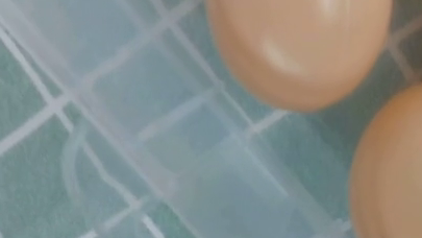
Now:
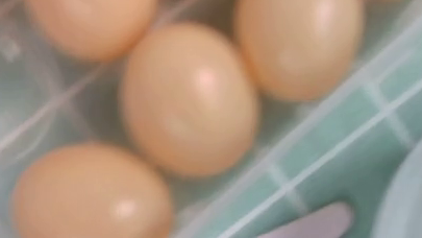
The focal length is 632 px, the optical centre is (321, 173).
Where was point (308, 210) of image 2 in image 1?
out of view
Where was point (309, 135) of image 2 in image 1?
out of view
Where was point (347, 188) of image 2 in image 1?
out of view
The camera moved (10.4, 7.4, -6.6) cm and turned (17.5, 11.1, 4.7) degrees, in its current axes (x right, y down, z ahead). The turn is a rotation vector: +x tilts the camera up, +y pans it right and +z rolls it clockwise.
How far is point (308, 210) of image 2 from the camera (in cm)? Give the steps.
Same point in image 1: out of view, so can't triangulate
Estimated depth: about 25.8 cm
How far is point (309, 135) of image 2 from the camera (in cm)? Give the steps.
Same point in image 1: out of view, so can't triangulate
Estimated depth: about 25.6 cm
